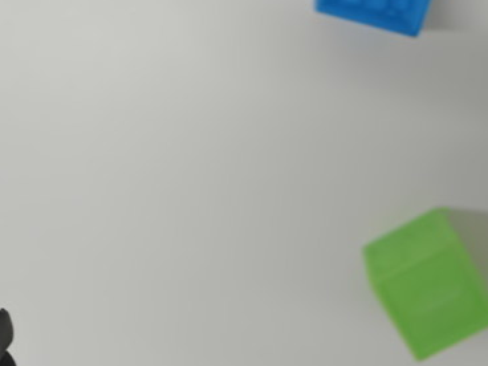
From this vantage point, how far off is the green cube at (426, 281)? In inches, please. 14.3in, roughly.
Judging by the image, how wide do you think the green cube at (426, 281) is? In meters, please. I'd estimate 0.053m.
